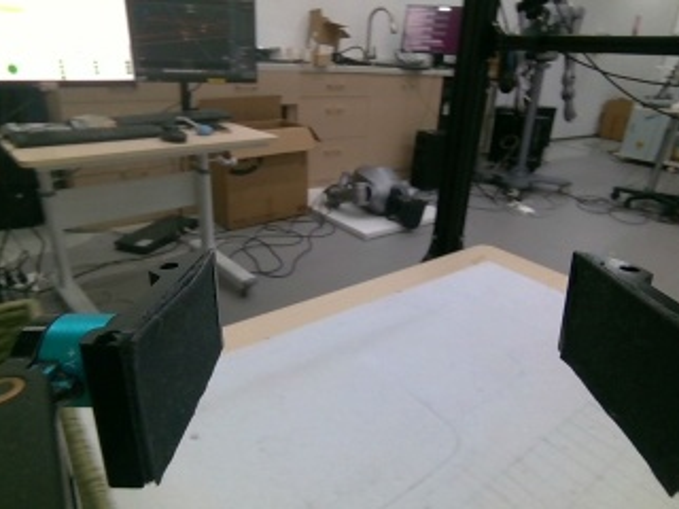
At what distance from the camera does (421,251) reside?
2400mm

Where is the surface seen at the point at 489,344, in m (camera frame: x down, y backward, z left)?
(0.103, -0.522, -0.170)

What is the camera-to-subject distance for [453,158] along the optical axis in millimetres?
1494

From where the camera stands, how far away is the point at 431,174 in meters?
3.300

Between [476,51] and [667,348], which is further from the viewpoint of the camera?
[476,51]

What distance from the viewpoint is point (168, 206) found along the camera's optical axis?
6.409 feet

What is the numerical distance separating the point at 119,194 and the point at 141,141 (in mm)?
400

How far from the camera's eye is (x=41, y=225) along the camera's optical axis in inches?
97.74

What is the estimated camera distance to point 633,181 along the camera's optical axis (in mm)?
3990

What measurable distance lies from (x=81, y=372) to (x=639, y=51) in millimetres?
1298

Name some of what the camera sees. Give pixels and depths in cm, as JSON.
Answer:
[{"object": "computer monitors", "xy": [75, 39], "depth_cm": 145.5}]

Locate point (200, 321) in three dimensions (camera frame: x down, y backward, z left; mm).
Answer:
(13, -90, 27)

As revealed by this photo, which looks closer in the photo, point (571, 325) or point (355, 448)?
point (571, 325)

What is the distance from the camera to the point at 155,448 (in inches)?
2.82

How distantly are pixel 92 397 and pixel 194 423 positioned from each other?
0.364 meters

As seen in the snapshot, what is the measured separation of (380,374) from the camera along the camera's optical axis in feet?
1.524

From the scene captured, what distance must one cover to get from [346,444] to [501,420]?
144 mm

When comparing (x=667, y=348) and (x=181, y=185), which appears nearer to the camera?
(x=667, y=348)
